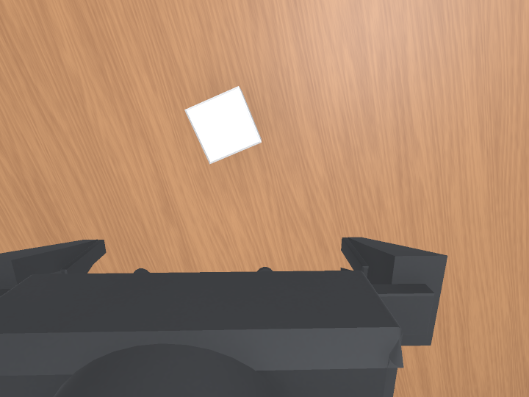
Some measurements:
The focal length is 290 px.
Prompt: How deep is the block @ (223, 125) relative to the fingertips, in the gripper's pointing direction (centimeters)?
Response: 3.3 centimeters.

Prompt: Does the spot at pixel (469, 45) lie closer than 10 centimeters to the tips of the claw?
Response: No.

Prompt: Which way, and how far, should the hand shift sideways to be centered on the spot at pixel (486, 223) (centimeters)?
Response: Right 17.3 centimeters.

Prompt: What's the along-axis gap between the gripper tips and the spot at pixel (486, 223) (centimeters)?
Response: 6.3 centimeters.

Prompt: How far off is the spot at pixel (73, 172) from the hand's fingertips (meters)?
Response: 0.122 meters.

